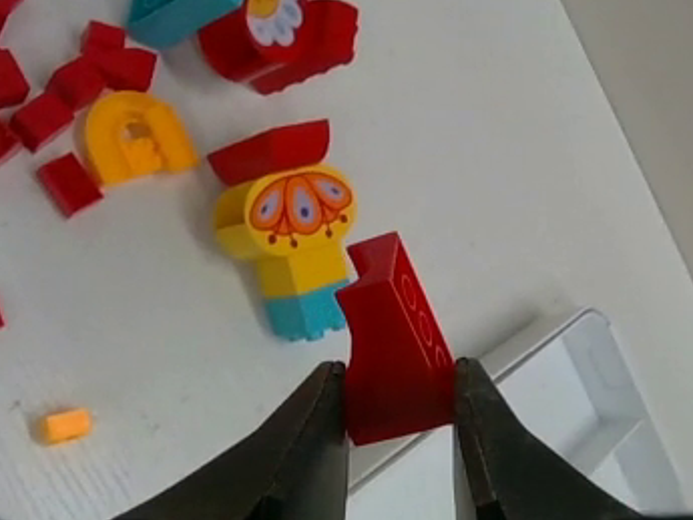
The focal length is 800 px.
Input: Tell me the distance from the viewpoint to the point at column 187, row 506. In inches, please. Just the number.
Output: 3.3
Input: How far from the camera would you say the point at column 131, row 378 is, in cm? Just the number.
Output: 35.5
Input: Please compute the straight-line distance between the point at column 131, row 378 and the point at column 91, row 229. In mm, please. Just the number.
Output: 68
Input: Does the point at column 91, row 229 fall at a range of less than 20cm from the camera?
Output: No
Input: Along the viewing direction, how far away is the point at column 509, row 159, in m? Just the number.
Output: 0.528
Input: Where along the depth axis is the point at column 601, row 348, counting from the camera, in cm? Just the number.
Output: 48.6
